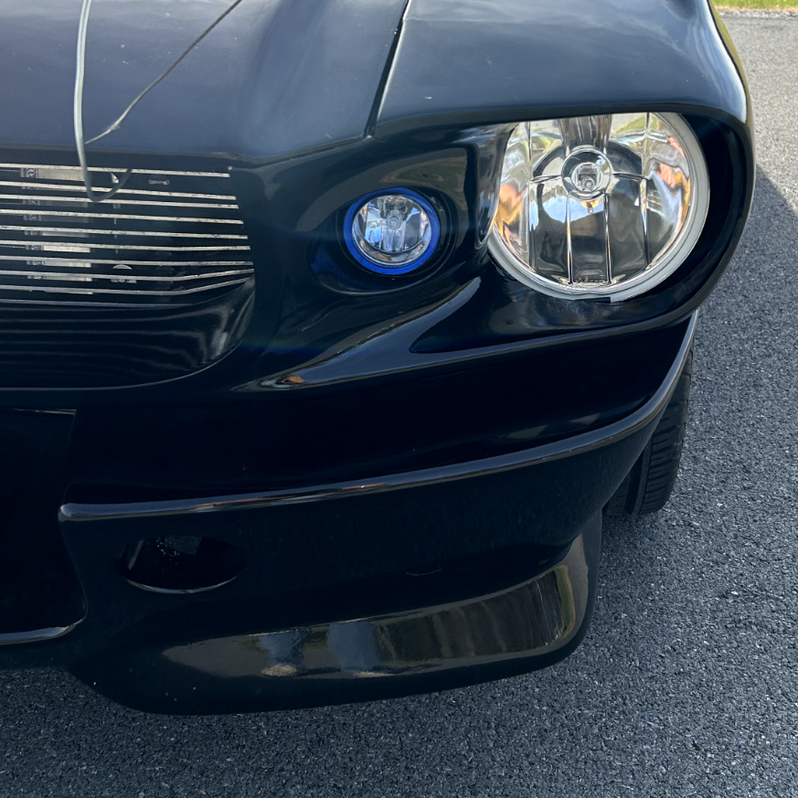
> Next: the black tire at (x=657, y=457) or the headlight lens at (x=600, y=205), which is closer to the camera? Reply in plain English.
It looks like the headlight lens is nearer.
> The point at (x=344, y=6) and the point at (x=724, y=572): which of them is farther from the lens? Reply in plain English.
The point at (x=724, y=572) sits farther back.
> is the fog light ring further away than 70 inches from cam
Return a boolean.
false
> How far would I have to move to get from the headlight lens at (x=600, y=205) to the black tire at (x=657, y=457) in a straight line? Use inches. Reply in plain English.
Around 20.2 inches, point to point.
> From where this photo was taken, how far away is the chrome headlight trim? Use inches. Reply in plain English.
It's 45.8 inches away.
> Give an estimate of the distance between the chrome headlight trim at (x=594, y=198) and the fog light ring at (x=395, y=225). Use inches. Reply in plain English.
About 6.6 inches.
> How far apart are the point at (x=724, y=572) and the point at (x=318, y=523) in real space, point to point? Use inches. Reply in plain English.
I get 25.3 inches.
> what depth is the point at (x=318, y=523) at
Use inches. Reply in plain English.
Estimated at 43.5 inches.
